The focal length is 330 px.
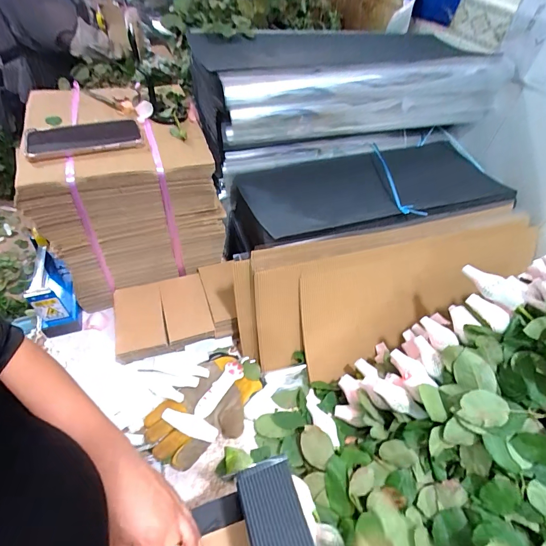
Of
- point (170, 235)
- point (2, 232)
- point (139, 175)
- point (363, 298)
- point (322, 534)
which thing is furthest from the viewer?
point (2, 232)

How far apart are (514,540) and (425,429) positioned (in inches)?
5.48

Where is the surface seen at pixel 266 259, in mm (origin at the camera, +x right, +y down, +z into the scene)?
(-11, -22, 520)

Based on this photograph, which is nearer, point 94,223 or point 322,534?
point 322,534

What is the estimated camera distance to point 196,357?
601 millimetres

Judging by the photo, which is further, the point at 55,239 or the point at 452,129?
the point at 452,129

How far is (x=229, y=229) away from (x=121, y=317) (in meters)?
0.30

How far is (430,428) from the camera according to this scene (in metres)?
0.46

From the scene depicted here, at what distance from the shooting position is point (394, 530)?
0.42m

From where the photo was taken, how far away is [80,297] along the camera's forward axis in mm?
627

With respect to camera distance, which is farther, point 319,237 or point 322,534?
point 319,237

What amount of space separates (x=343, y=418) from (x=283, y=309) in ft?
0.68

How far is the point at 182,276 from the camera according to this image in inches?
26.42

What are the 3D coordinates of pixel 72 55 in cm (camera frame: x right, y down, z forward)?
(-64.5, -69.9, 105.2)

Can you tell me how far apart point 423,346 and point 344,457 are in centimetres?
20.1

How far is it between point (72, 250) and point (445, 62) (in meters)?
0.84

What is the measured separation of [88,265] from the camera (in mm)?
573

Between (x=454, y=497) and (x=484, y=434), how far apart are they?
3.87 inches

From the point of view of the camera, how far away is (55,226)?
1.639 feet

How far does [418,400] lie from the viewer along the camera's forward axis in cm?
46.6

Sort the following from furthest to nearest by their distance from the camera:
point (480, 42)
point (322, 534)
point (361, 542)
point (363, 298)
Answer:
point (480, 42) → point (363, 298) → point (322, 534) → point (361, 542)

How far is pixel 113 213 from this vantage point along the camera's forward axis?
529mm

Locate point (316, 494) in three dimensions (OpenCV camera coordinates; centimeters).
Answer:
(6.1, 31.1, 46.0)
